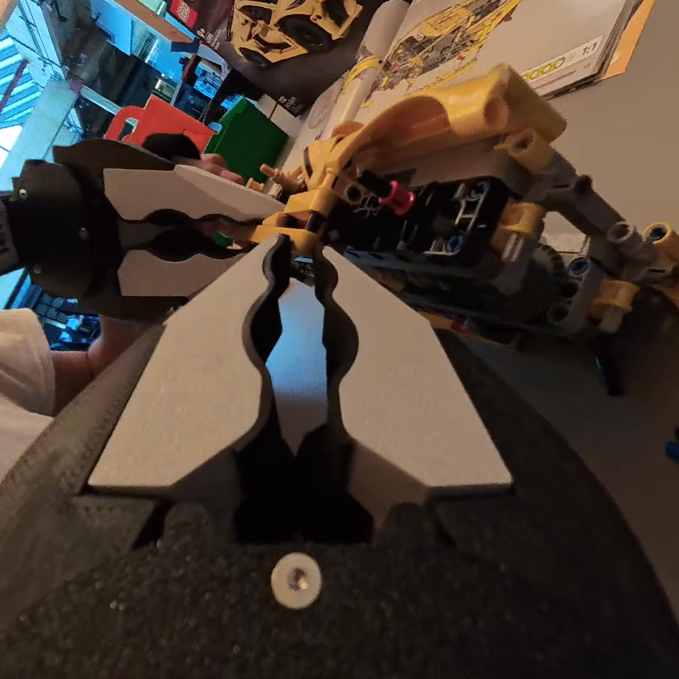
Operator: Can you tell how far point (x=394, y=112) is from the camera in m?
Robot: 0.112 m
Operator: If you measured straight from point (x=439, y=439) to point (x=219, y=339) with a ruler, what would you get in m?
Robot: 0.048 m
Operator: Estimate the distance between the camera and point (x=219, y=339). Answer in m.
Robot: 0.090 m
